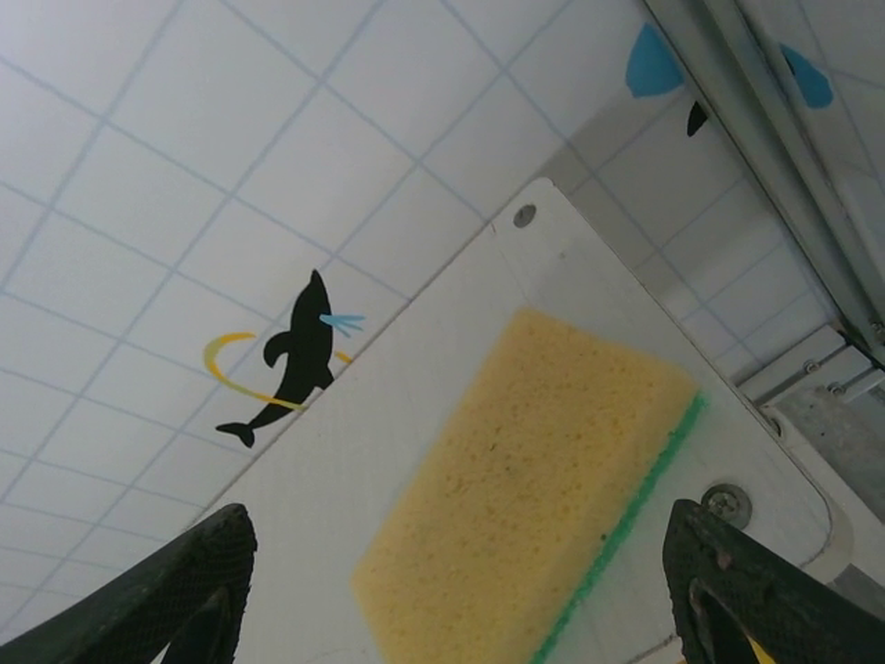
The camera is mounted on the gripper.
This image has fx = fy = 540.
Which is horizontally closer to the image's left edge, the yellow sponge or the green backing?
the yellow sponge

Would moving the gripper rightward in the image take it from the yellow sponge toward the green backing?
yes

